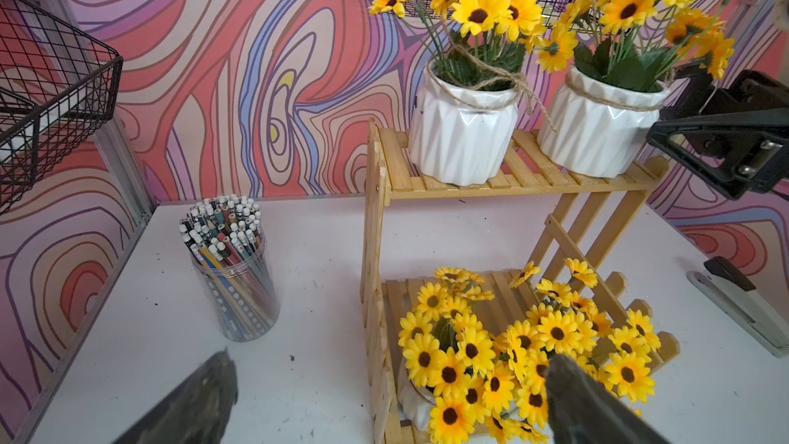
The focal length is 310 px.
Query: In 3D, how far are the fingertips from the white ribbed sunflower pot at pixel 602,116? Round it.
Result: about 29 centimetres
